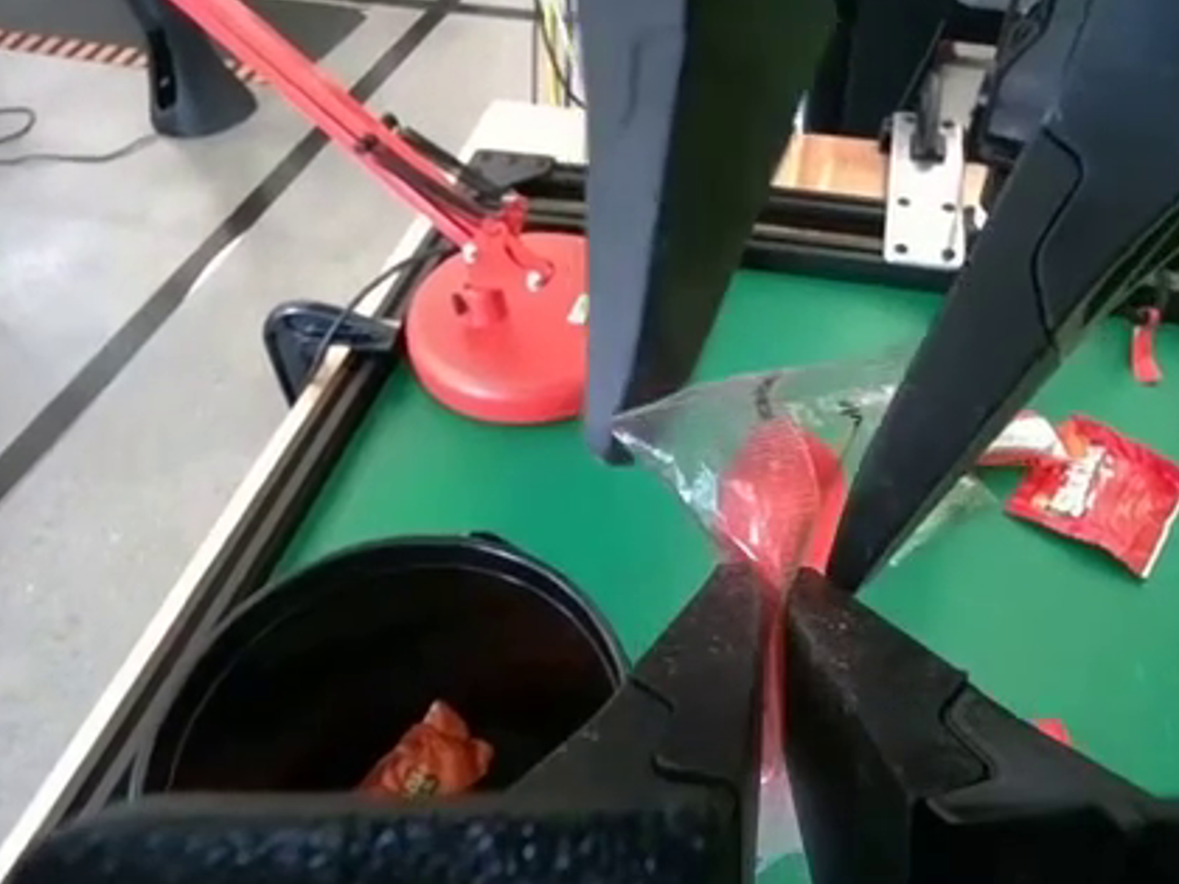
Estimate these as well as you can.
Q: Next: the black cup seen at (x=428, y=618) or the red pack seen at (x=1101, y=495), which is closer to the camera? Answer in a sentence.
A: Of the black cup seen at (x=428, y=618) and the red pack seen at (x=1101, y=495), the lower depth value goes to the black cup.
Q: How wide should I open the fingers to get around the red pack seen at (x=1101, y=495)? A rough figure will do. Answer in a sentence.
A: The true width of the red pack seen at (x=1101, y=495) is 0.07 m.
